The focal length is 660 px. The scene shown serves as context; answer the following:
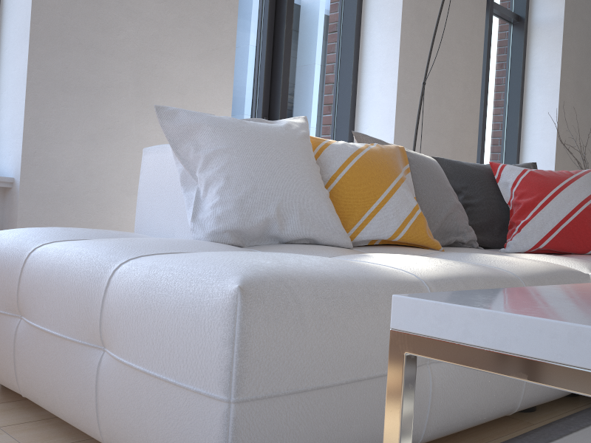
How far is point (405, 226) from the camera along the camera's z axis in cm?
215

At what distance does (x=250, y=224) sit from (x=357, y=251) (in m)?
0.36

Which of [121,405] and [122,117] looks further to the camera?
[122,117]

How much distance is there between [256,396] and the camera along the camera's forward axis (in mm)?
1002

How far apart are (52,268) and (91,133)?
4.62 feet

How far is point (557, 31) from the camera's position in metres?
5.76

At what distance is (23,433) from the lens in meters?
1.46

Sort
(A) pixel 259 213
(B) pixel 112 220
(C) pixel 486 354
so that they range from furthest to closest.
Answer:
(B) pixel 112 220, (A) pixel 259 213, (C) pixel 486 354

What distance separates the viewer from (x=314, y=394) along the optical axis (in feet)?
3.56

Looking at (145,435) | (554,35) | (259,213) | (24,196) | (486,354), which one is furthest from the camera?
(554,35)

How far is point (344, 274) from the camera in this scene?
1.21 meters

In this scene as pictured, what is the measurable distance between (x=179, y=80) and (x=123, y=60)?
290 millimetres

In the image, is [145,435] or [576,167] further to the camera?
[576,167]

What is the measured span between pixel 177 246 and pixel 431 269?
0.57 meters

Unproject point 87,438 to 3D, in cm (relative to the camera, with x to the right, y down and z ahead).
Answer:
(-46, 48, 146)

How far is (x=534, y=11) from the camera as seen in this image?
19.5 feet

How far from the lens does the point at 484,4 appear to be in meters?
4.82

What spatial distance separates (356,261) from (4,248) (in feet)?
3.00

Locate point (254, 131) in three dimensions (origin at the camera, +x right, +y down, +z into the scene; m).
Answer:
(-0.12, -0.27, 1.95)

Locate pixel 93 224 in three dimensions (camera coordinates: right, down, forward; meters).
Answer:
(-0.85, 0.01, 2.78)

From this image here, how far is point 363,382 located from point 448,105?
145 inches

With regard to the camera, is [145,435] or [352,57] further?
[352,57]

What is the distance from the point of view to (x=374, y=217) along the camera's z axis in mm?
2120
